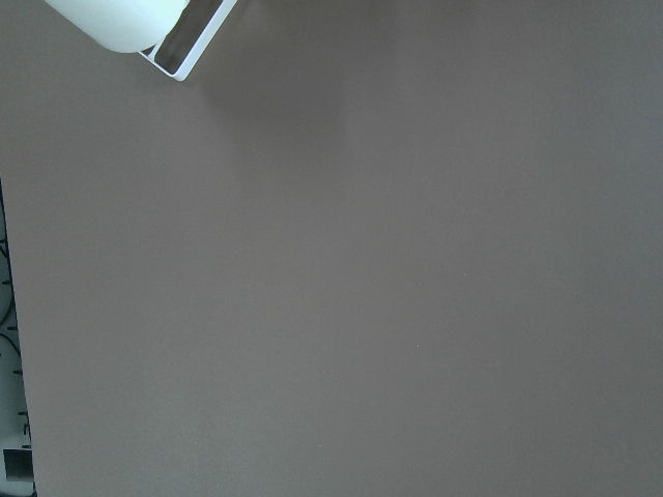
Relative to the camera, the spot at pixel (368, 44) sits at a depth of thirty-six centimetres.
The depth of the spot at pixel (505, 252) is thirty-five centimetres.
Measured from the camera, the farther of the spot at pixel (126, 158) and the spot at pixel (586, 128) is the spot at pixel (126, 158).
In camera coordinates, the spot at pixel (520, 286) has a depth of thirty-five centimetres.
